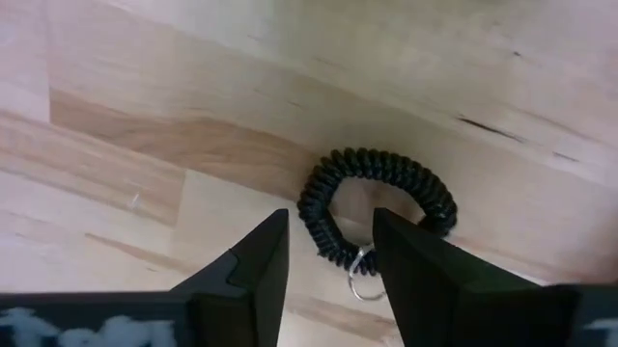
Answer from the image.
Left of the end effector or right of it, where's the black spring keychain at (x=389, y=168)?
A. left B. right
B. right
